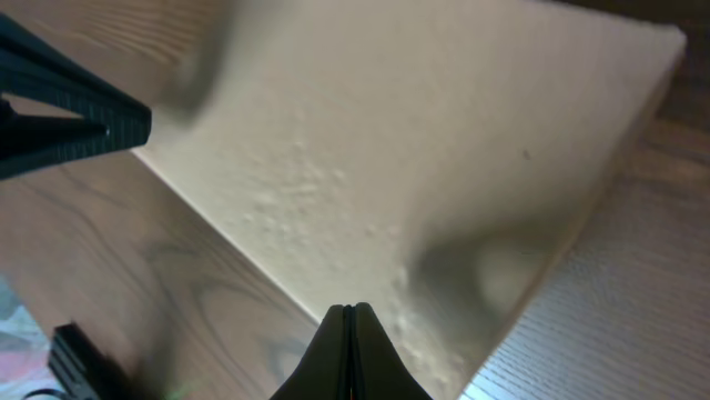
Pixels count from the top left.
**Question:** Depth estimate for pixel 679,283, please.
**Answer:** 17.4 cm

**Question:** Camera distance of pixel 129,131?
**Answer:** 15.3 cm

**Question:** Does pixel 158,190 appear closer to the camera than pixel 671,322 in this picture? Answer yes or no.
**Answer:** no

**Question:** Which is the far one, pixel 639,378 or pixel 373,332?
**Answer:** pixel 639,378

